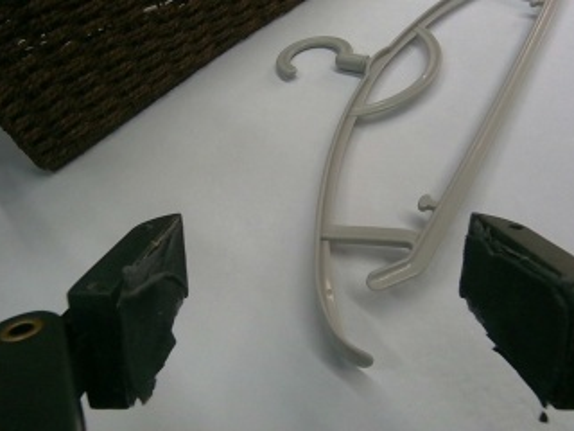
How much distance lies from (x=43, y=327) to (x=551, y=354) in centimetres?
8.9

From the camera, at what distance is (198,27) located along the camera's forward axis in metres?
0.326

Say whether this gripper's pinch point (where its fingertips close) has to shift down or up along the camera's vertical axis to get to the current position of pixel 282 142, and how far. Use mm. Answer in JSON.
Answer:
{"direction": "up", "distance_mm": 58}

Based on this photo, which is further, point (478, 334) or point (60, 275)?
point (60, 275)

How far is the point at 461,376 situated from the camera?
172mm

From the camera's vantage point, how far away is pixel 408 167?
0.805 ft

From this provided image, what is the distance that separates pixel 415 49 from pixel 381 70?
0.043 meters

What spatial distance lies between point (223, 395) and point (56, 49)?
246 millimetres

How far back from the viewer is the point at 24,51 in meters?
0.251

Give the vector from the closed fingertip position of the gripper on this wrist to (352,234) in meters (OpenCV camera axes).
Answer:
(0.024, 0.004, 0.093)

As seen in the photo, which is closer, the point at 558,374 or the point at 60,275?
the point at 558,374

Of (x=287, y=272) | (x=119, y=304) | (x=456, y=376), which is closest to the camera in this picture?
(x=119, y=304)

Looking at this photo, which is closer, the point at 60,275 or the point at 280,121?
the point at 60,275

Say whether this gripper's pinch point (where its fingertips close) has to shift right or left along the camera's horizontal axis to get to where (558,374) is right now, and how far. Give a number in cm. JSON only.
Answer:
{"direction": "right", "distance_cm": 3.9}

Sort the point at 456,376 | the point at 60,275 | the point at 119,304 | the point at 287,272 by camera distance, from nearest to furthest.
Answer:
the point at 119,304, the point at 456,376, the point at 287,272, the point at 60,275

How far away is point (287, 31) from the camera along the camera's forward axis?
0.365m

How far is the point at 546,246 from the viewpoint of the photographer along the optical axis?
79 millimetres

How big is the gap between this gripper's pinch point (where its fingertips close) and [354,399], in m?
0.101

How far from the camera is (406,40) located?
0.310m

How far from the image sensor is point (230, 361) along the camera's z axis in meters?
0.196

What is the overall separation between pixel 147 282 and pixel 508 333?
0.251 feet

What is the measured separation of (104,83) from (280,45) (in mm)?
155

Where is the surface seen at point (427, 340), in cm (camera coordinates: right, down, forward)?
(6.7, 5.9, 18.3)

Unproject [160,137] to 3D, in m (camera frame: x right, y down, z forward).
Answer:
(-0.099, -0.061, 0.307)

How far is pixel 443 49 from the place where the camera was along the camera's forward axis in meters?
0.307

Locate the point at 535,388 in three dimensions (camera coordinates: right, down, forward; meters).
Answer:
(0.049, 0.034, 0.075)

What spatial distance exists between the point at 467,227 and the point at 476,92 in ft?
0.381
